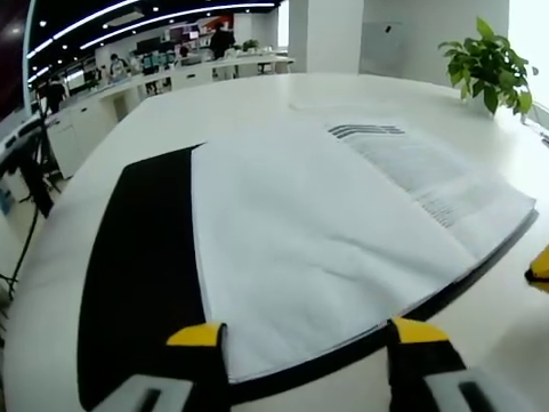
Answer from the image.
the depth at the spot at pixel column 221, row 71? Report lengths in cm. 393.8 centimeters
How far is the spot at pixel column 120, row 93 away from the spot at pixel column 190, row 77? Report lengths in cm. 105.4 centimeters
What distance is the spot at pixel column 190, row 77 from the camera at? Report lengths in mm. 1898 millimeters
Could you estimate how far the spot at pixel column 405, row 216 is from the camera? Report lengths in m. 0.176 meters
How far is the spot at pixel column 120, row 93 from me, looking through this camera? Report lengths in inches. 84.2 inches
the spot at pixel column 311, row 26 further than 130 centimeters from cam yes
